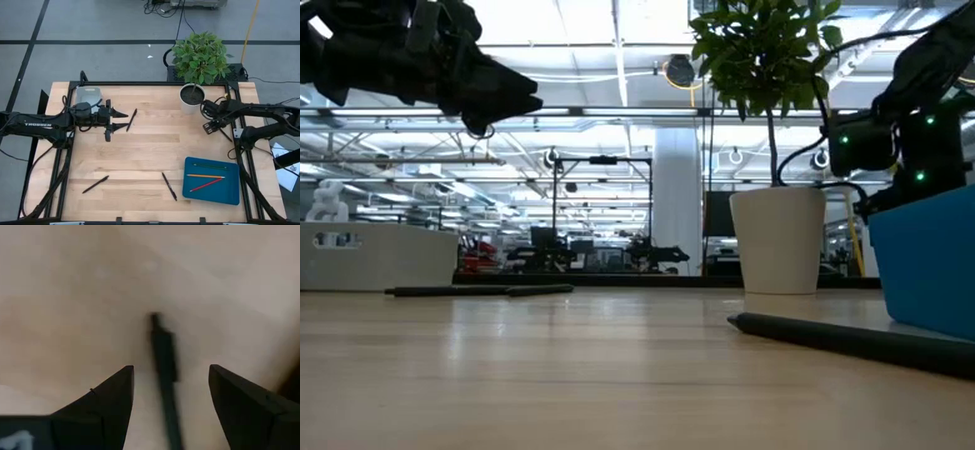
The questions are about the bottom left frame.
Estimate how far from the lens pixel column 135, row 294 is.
10.0 cm
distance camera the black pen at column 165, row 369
11.2 cm
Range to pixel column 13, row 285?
9.0 cm
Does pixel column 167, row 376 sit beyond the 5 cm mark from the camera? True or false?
true
